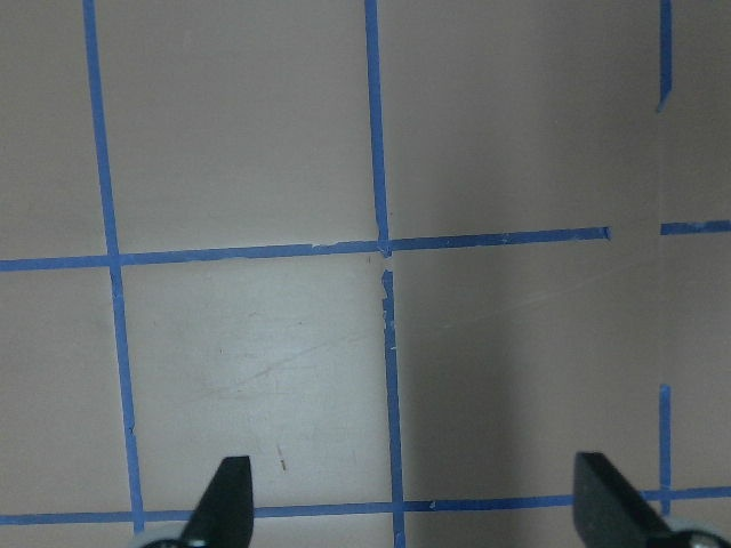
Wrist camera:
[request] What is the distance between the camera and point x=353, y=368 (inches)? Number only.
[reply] 18.9
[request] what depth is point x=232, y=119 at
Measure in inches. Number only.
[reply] 17.7
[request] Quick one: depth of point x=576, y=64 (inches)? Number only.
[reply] 17.1
